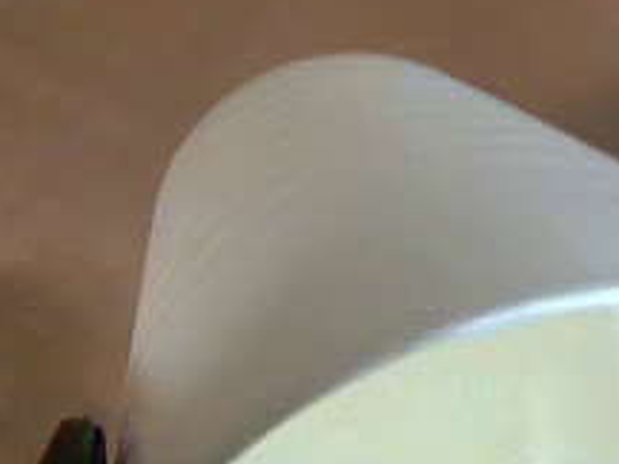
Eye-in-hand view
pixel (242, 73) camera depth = 322 mm.
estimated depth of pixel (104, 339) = 326 mm.
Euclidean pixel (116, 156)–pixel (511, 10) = 152 mm.
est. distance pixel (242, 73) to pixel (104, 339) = 105 mm.
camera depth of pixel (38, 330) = 318 mm.
